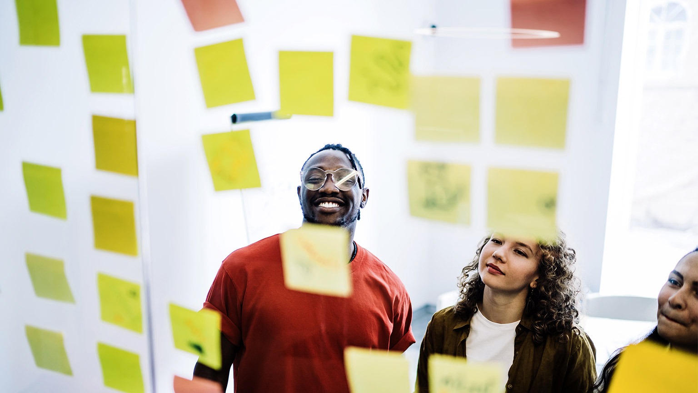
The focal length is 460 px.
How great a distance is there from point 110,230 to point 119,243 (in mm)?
39

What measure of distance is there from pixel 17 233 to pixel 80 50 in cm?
46

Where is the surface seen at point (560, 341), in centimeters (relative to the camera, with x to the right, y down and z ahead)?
(34, 23, 73)

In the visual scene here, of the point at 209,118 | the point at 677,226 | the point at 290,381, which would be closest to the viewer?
the point at 677,226

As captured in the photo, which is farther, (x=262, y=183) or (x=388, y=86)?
(x=262, y=183)

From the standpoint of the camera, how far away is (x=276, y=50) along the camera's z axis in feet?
4.08

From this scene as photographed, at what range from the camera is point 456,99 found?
692mm

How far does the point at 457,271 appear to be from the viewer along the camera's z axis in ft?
3.04

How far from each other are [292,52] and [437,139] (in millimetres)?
319

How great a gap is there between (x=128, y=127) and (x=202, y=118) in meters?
0.23

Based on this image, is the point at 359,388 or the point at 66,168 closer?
the point at 359,388

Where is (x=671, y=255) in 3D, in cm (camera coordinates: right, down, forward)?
(47, 9, 67)

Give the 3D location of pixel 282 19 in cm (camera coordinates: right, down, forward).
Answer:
(-18, -49, 125)

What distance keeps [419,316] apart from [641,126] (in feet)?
1.87

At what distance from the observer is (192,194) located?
1.29 m

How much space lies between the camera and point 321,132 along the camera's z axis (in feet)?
3.98

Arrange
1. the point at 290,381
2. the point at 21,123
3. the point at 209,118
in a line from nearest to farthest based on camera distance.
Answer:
the point at 290,381, the point at 21,123, the point at 209,118

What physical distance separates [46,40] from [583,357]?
4.23 feet

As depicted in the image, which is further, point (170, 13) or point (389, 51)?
point (170, 13)

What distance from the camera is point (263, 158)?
1164 millimetres

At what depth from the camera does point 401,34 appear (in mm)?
786

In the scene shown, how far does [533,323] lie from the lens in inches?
28.8

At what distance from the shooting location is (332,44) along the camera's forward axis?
126cm
